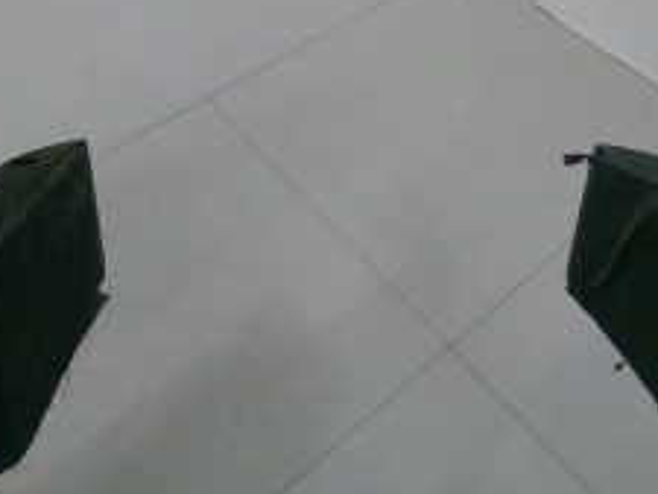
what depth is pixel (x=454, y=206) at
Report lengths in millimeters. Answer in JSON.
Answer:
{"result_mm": 160}
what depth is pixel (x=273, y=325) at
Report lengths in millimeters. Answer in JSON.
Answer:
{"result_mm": 139}
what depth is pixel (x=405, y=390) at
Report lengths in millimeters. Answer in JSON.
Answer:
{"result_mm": 134}
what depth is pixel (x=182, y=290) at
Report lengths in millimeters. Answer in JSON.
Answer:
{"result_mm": 141}
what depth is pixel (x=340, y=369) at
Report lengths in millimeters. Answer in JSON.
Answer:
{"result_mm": 135}
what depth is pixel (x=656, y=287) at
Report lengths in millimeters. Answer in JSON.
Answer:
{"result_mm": 84}
